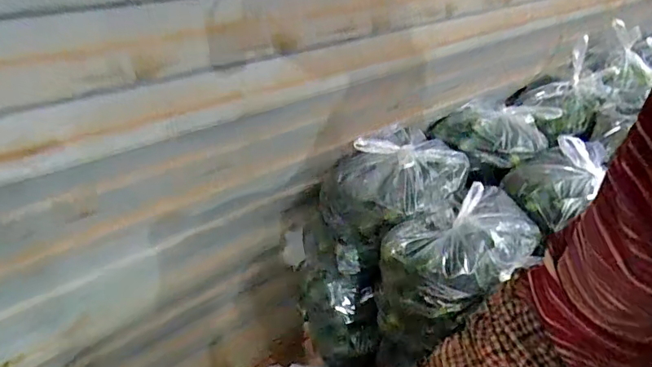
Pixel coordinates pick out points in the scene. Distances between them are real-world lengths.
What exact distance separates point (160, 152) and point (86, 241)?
185 mm

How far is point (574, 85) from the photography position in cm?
129.5

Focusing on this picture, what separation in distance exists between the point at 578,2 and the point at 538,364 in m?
1.231

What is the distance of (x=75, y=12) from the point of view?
48.8 centimetres

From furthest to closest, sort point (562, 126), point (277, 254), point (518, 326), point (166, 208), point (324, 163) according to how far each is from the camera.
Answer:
point (562, 126)
point (277, 254)
point (324, 163)
point (166, 208)
point (518, 326)

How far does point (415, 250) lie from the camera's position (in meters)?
0.845

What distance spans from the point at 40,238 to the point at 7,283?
0.088 m

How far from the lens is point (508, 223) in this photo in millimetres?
905

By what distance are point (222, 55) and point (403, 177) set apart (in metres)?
0.441

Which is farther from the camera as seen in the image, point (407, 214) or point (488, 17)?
point (488, 17)

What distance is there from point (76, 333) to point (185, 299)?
210 millimetres

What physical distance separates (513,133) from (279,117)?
634 mm

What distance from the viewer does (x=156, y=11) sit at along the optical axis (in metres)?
0.566

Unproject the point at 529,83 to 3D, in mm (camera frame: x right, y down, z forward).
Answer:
(594, -292, 1373)

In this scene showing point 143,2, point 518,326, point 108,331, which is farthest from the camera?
point 108,331

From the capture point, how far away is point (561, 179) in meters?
0.997

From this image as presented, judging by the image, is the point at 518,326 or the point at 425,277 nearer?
the point at 518,326

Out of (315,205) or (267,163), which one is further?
(315,205)

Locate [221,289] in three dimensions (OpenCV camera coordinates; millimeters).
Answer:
(-227, 229, 1018)

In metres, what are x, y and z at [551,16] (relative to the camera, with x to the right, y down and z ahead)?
(0.578, -0.427, 1.206)

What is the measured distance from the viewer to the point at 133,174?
645 mm

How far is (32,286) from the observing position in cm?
67.8

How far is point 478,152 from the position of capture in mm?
1097
